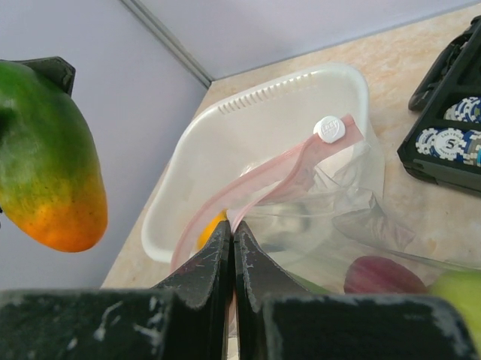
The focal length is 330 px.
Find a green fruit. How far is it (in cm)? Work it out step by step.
Position in the image: (46, 166)
Opposite edges: (15, 63), (69, 251)
Apparent size = √((69 - 15)² + (251 - 63)²) = 196 px
Actual size ≈ 11.3 cm
Distance = focal length · actual size / apparent size = 330 · 11.3 / 196 = 19.0 cm
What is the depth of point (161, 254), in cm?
45.1
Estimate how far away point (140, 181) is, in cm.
90.8
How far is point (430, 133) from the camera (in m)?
0.395
